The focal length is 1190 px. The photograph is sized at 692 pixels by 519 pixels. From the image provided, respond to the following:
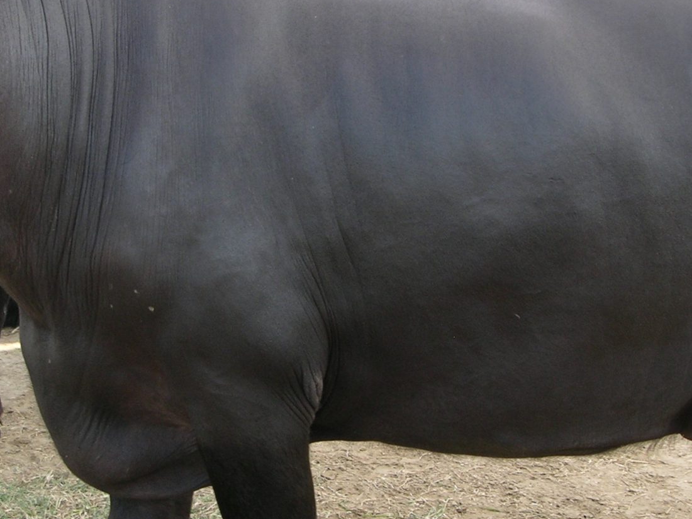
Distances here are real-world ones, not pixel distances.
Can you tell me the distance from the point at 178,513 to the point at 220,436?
67 cm

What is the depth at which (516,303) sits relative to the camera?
2606 millimetres

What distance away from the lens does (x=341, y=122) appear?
2.54 meters

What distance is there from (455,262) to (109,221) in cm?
75

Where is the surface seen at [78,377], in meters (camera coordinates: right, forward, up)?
(-0.61, 2.66, -0.27)

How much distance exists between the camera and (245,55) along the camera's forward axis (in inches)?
99.7

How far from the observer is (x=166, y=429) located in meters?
2.71

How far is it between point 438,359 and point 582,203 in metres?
0.46

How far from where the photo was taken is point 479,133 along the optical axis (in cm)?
255

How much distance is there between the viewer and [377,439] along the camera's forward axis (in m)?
2.88

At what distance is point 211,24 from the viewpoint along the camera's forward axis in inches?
101

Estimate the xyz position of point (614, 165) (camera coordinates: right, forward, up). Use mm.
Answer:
(560, 2557, 196)

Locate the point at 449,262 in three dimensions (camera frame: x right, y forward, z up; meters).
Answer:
(0.22, 2.57, -0.01)

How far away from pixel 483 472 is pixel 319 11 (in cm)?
273

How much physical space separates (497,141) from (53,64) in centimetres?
97

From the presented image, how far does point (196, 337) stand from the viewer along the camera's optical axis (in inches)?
97.1

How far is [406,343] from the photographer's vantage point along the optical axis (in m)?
2.65

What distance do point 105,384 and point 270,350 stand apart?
17.0 inches
